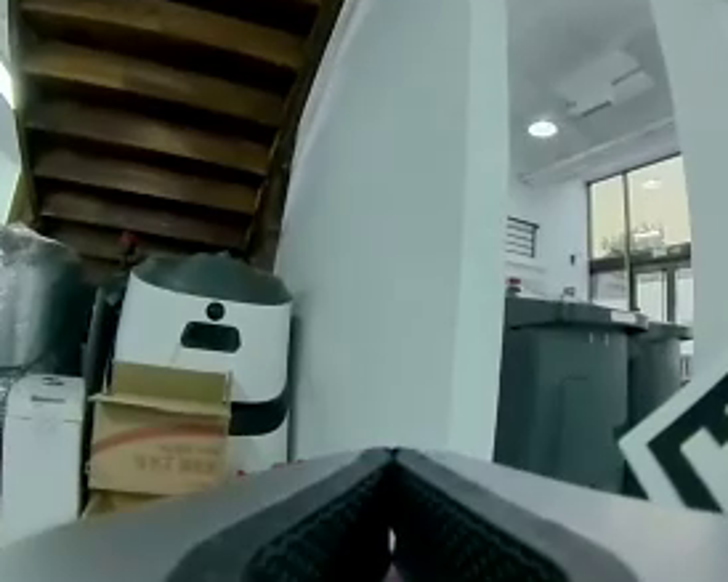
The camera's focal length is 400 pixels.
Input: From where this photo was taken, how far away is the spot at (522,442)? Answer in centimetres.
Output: 85.1
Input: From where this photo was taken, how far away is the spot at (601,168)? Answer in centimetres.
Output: 648.9
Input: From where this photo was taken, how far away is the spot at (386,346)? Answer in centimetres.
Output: 83.4
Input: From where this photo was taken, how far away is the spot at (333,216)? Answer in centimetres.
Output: 134.2
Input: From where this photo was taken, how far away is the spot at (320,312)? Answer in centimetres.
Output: 132.3
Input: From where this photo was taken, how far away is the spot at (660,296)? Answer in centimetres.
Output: 555.7
